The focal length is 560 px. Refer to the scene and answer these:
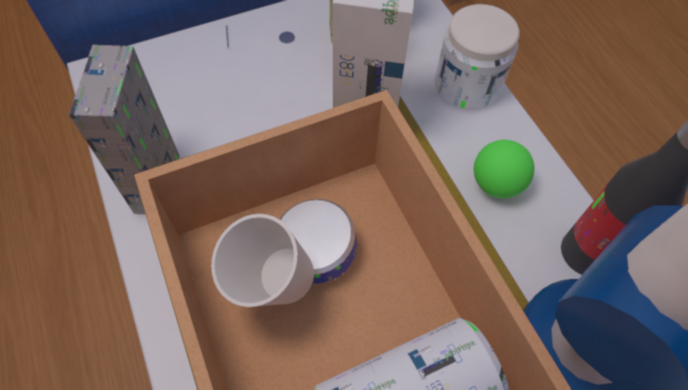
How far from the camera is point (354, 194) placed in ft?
2.111

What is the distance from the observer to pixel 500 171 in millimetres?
599

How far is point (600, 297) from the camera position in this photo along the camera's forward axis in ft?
1.269

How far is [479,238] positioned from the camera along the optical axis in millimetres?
621

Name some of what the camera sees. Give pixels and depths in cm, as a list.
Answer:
- coin (286, 37): 77.0 cm
- box (369, 48): 54.8 cm
- cup (260, 263): 55.2 cm

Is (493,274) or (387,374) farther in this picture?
(493,274)

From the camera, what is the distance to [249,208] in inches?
24.80

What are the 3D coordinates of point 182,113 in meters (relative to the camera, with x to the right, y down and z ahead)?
(-0.204, -0.103, 0.704)

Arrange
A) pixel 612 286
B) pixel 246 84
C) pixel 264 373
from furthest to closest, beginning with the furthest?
1. pixel 246 84
2. pixel 264 373
3. pixel 612 286

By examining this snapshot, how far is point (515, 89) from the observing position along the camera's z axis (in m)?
1.802

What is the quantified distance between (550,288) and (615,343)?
0.506 feet

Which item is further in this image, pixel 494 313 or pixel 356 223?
pixel 356 223

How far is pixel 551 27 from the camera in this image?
6.389ft

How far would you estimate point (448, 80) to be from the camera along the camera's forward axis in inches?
27.04

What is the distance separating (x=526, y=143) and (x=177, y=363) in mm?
475

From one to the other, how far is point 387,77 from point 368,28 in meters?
0.067

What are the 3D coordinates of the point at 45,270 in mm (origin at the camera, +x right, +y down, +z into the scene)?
(-787, 200, 1464)

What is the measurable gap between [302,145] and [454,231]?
17.9 cm
